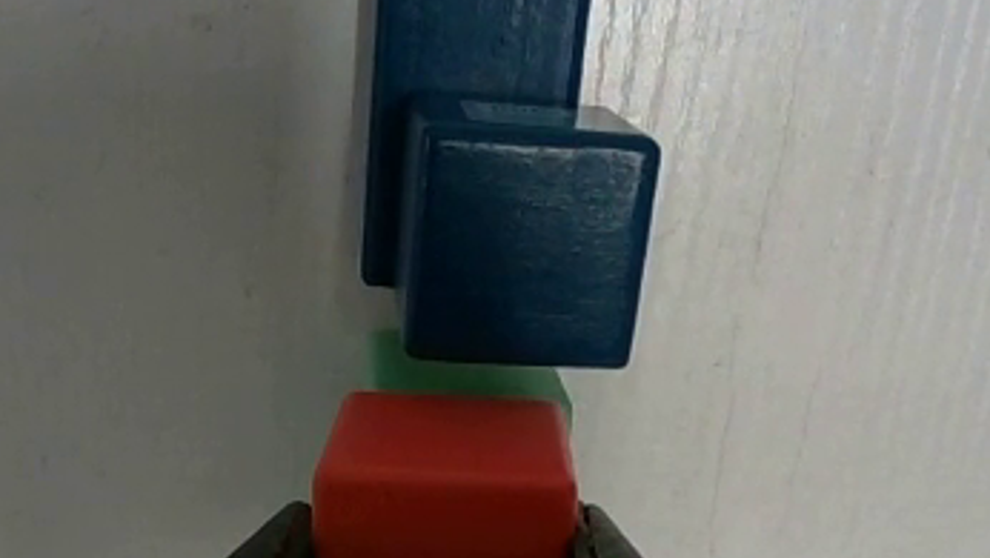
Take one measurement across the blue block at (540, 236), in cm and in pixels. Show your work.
Physical span ≈ 3.0 cm
Edge pixels: (405, 225), (645, 245)
Span in pixels = √((645 − 405)² + (245 − 225)²) = 241 px
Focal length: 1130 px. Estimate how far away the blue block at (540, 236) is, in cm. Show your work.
Depth = focal length × physical span / span in pixels = 1130 × 3.0 / 241 = 14.1 cm
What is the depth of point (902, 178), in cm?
18.5
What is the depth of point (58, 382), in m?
0.183
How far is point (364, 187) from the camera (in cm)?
17.6
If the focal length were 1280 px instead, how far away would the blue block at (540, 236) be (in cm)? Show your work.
Depth = focal length × physical span / span in pixels = 1280 × 3.0 / 241 = 15.9 cm
